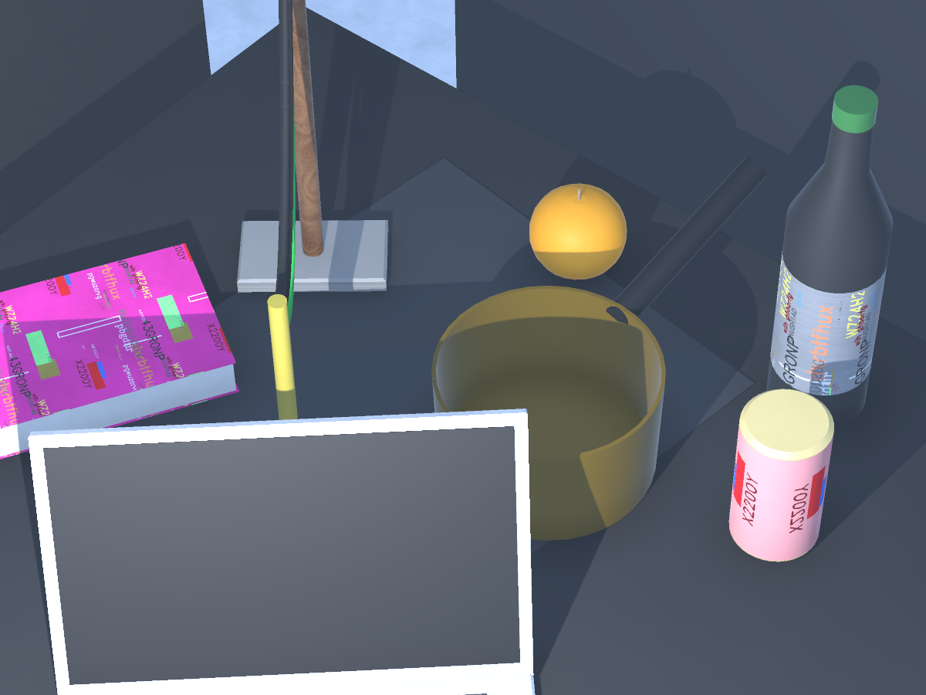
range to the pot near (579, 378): 1.95 m.
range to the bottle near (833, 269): 1.79 m.
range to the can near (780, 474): 1.76 m.
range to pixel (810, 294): 1.82 m.
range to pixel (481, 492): 1.70 m.
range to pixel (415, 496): 1.69 m.
